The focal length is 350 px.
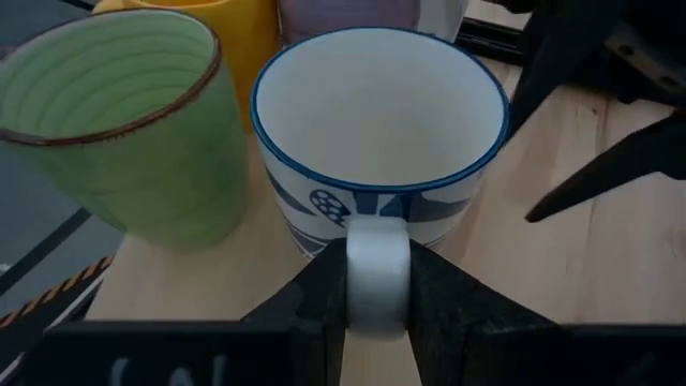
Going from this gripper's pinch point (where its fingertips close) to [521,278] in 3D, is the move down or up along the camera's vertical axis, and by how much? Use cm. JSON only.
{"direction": "down", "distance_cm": 6.2}

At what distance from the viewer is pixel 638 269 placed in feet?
1.139

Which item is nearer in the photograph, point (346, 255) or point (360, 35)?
point (346, 255)

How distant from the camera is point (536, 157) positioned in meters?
0.436

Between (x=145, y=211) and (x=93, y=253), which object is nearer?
(x=145, y=211)

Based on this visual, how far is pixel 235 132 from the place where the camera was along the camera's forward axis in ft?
0.524

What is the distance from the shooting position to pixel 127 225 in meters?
0.143

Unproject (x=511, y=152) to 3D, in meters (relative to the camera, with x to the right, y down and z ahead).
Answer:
(0.212, -0.056, 0.441)

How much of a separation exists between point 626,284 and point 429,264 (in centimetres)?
36.7

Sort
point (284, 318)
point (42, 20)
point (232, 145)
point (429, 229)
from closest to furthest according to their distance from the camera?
point (284, 318), point (429, 229), point (232, 145), point (42, 20)

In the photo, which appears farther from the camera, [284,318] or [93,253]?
[93,253]

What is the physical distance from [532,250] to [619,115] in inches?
10.90

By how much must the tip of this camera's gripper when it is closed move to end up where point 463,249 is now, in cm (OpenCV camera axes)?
(11.3, 3.6, 25.3)

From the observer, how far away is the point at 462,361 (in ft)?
0.202

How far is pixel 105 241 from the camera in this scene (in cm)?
128.8

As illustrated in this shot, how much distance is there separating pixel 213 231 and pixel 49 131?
8.0 centimetres

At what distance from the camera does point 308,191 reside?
0.339 feet

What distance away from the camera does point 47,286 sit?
1.188 m

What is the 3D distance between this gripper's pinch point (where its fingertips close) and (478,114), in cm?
6.2

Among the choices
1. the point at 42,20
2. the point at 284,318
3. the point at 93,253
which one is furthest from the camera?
the point at 42,20

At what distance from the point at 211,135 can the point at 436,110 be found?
0.092m

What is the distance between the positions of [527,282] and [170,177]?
0.336 m

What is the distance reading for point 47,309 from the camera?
1.113 meters

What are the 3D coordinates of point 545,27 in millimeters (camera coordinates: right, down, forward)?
(91, -77, 157)

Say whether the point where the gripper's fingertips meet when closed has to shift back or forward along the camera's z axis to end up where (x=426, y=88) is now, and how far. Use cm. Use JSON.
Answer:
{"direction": "forward", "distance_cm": 3.0}

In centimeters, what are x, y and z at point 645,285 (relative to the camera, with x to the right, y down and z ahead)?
(29.5, 8.8, 33.7)

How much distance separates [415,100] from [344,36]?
0.038 m
